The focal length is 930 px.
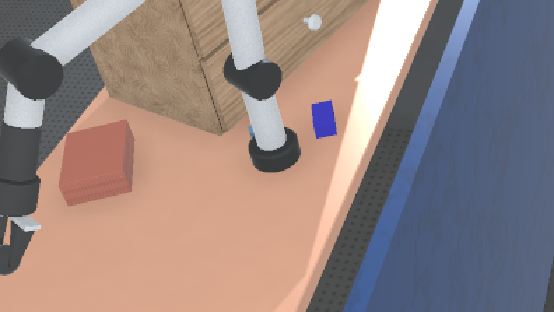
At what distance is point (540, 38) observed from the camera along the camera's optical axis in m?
1.644

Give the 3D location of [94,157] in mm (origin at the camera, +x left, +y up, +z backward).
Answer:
(290, -1, -1488)

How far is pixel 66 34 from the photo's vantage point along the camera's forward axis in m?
1.139

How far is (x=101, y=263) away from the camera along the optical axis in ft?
4.478

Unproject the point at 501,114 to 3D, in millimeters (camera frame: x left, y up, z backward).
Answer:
(-330, 62, -1354)

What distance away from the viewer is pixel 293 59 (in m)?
1.605

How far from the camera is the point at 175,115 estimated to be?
1.582 meters

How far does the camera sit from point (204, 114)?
4.981 ft

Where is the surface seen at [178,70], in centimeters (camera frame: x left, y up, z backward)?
(15.8, 13.7, -148.5)

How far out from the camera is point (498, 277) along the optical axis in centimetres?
141.5

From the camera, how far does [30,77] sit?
3.674ft

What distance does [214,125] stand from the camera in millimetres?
1521
